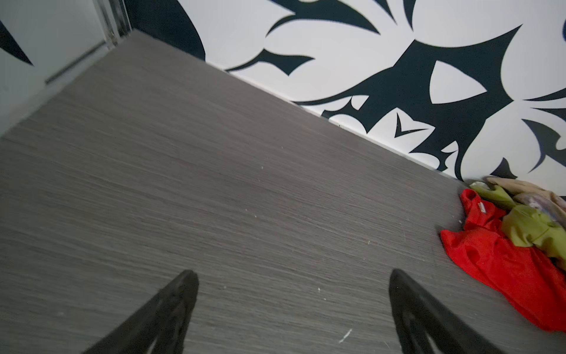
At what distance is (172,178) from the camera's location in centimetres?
25.6

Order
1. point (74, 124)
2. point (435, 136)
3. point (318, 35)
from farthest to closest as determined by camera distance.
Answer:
point (435, 136)
point (318, 35)
point (74, 124)

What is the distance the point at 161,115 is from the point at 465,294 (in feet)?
1.865

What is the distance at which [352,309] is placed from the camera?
0.851ft

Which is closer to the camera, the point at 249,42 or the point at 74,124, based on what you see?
the point at 74,124

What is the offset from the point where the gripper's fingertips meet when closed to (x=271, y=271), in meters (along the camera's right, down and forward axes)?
(-0.022, 0.067, 0.150)

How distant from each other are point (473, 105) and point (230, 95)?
0.486 meters

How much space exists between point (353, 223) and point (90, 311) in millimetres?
320

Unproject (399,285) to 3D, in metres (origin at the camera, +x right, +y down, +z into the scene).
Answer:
(0.048, 0.047, 0.086)

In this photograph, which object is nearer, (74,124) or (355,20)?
(74,124)

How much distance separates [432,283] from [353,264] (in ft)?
0.512

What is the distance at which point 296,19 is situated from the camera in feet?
1.121

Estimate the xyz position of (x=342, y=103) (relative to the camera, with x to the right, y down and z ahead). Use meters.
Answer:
(0.119, -0.138, 0.447)

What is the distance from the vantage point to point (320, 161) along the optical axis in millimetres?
365

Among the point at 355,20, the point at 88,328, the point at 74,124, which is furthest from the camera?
the point at 355,20

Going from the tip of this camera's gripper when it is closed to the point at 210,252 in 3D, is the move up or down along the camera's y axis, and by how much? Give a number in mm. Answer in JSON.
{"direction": "down", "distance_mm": 40}

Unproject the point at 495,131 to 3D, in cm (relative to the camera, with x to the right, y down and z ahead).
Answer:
(45.7, -7.9, 43.9)

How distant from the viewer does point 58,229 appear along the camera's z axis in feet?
0.636

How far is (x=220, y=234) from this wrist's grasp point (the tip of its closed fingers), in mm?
174

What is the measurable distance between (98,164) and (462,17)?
0.543m

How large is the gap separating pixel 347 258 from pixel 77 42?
0.532m

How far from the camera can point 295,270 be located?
25.6 centimetres

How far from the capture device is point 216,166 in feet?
0.936

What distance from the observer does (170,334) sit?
0.079 m

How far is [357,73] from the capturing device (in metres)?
0.394

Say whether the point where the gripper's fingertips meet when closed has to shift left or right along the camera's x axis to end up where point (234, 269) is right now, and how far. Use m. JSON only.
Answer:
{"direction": "left", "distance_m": 0.064}

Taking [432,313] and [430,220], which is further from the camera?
[430,220]
